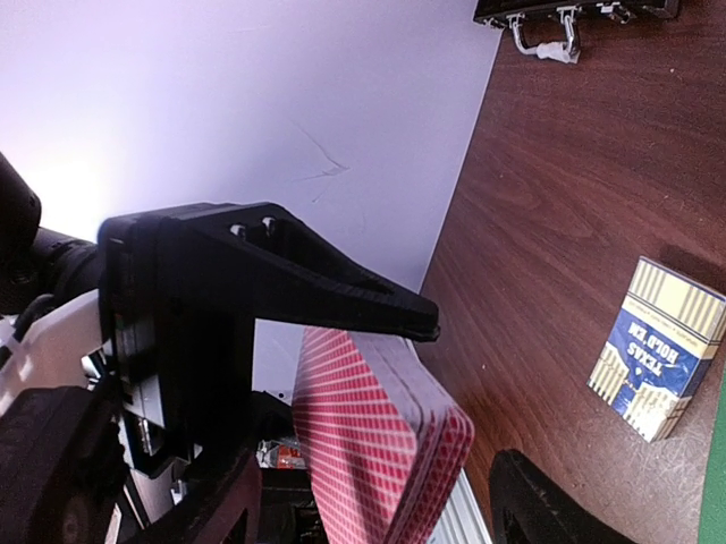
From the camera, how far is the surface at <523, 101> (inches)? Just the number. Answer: 14.1
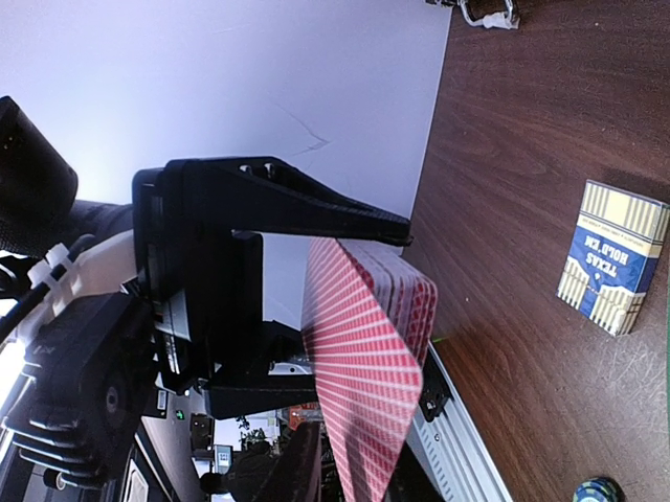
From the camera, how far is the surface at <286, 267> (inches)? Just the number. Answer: 25.7
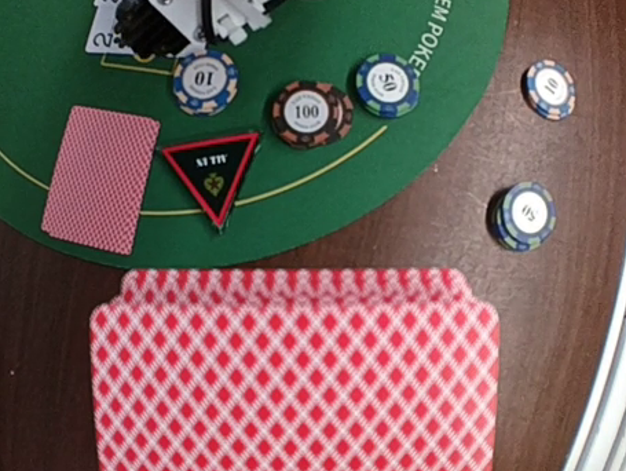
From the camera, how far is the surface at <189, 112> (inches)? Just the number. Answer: 10.9
